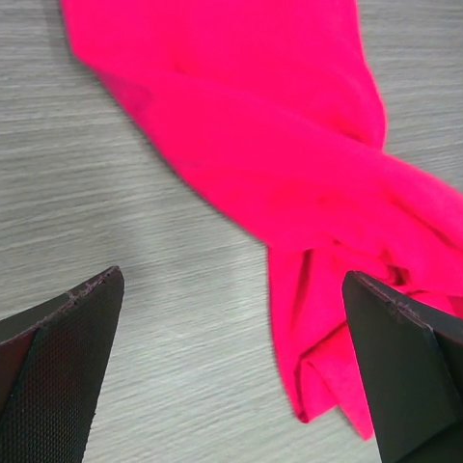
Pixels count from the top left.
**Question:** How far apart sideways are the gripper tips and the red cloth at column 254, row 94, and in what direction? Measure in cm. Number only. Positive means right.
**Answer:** 1.1

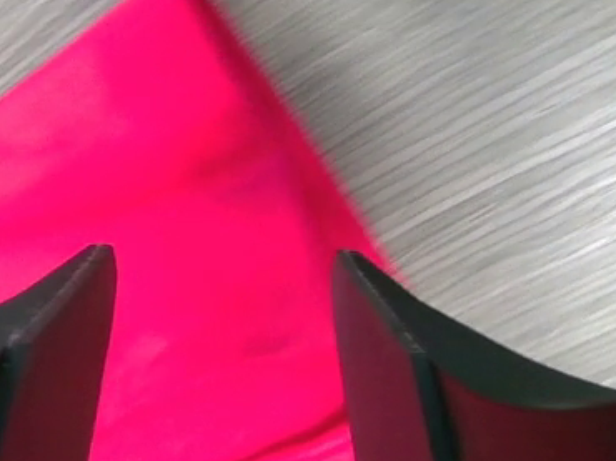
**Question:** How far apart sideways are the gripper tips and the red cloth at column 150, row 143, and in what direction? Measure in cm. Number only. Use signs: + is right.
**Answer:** -2.4

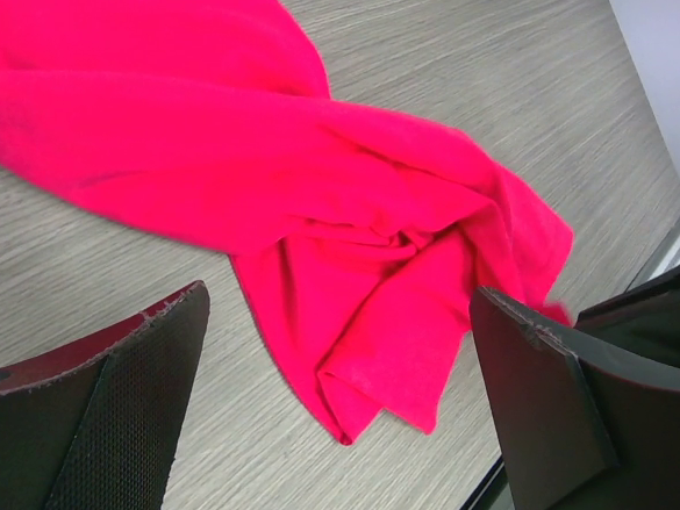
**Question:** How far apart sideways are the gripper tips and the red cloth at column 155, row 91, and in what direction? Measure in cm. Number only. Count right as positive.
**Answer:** -8.9

